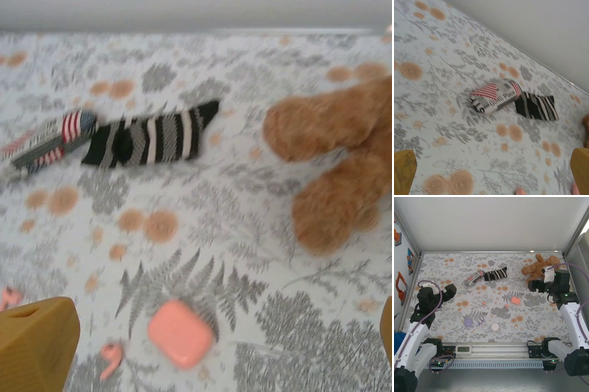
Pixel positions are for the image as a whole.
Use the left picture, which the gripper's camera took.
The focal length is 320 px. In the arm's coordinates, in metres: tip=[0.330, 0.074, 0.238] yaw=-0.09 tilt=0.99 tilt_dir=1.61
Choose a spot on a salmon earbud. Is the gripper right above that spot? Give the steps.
Salmon earbud: pixel (113, 358)
Where the gripper would land: (278, 355)
Error right in the picture ≈ -0.155 m
Error up in the picture ≈ -0.001 m
Picture right, in the arm's axes = (cos(yaw), sin(yaw)) = (cos(-0.09), sin(-0.09)) = (0.996, -0.090)
Picture up, in the arm's axes = (-sin(yaw), cos(yaw)) = (0.090, 0.996)
Move = error right × picture right + error up × picture up = -0.155 × (0.996, -0.090) + (-0.001) × (0.090, 0.996) = (-0.154, 0.013) m
Target = tip + move = (0.330, 0.074) + (-0.154, 0.013) = (0.176, 0.087) m
Distance to move = √((-0.154)² + 0.013²) = 0.155 m
Lined up (within 0.02 m)? 0.155 ≥ 0.02, so no
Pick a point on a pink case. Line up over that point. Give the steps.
Pink case: pixel (180, 332)
Where the gripper would land: (278, 355)
Error right in the picture ≈ -0.087 m
Error up in the picture ≈ 0.019 m
Picture right, in the arm's axes = (cos(yaw), sin(yaw)) = (cos(-0.09), sin(-0.09)) = (0.996, -0.090)
Picture up, in the arm's axes = (-sin(yaw), cos(yaw)) = (0.090, 0.996)
Move = error right × picture right + error up × picture up = -0.087 × (0.996, -0.090) + 0.019 × (0.090, 0.996) = (-0.085, 0.027) m
Target = tip + move = (0.330, 0.074) + (-0.085, 0.027) = (0.245, 0.101) m
Distance to move = √((-0.085)² + 0.027²) = 0.089 m
Lined up before the move (within 0.02 m)? 0.089 ≥ 0.02, so no
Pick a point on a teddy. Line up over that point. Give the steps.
Teddy: pixel (391, 139)
Where the gripper would land: (278, 355)
Error right in the picture ≈ 0.120 m
Error up in the picture ≈ 0.172 m
Picture right, in the arm's axes = (cos(yaw), sin(yaw)) = (cos(-0.09), sin(-0.09)) = (0.996, -0.090)
Picture up, in the arm's axes = (-sin(yaw), cos(yaw)) = (0.090, 0.996)
Move = error right × picture right + error up × picture up = 0.120 × (0.996, -0.090) + 0.172 × (0.090, 0.996) = (0.135, 0.161) m
Target = tip + move = (0.330, 0.074) + (0.135, 0.161) = (0.465, 0.235) m
Distance to move = √(0.135² + 0.161²) = 0.210 m
Lined up before the move (within 0.02 m)? 0.210 ≥ 0.02, so no
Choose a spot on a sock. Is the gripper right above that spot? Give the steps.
Sock: pixel (149, 139)
Where the gripper would land: (278, 355)
Error right in the picture ≈ -0.144 m
Error up in the picture ≈ 0.253 m
Picture right, in the arm's axes = (cos(yaw), sin(yaw)) = (cos(-0.09), sin(-0.09)) = (0.996, -0.090)
Picture up, in the arm's axes = (-sin(yaw), cos(yaw)) = (0.090, 0.996)
Move = error right × picture right + error up × picture up = -0.144 × (0.996, -0.090) + 0.253 × (0.090, 0.996) = (-0.121, 0.265) m
Target = tip + move = (0.330, 0.074) + (-0.121, 0.265) = (0.209, 0.339) m
Distance to move = √((-0.121)² + 0.265²) = 0.291 m
Lined up (within 0.02 m)? 0.291 ≥ 0.02, so no
